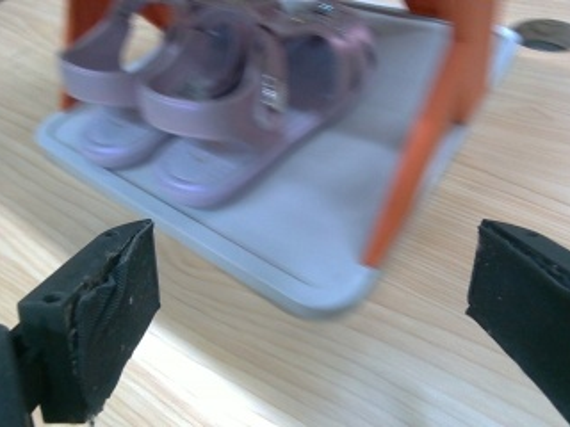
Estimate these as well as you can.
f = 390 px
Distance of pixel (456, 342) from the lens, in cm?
about 15.4 centimetres
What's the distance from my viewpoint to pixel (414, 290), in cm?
about 17.0 centimetres
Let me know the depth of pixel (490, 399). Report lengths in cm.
about 14.0 centimetres
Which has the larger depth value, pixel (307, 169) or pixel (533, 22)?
pixel (533, 22)
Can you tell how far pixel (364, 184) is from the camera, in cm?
about 19.9 centimetres
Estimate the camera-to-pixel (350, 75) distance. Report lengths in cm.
about 23.4 centimetres
